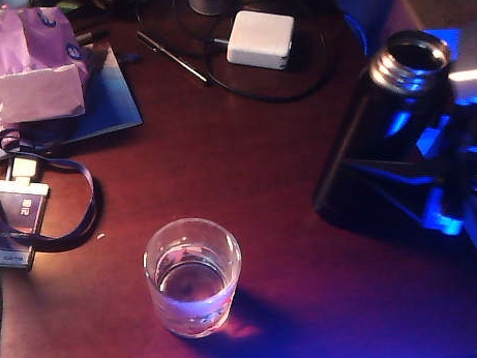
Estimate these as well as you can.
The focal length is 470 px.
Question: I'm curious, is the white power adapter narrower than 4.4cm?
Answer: Nope.

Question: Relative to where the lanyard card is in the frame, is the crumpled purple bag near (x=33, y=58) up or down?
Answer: Up.

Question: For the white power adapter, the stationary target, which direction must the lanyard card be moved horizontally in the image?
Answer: Right.

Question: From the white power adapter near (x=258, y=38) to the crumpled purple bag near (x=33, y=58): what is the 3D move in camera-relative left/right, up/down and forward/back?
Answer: Left 25.9cm; down 6.3cm; back 10.3cm.

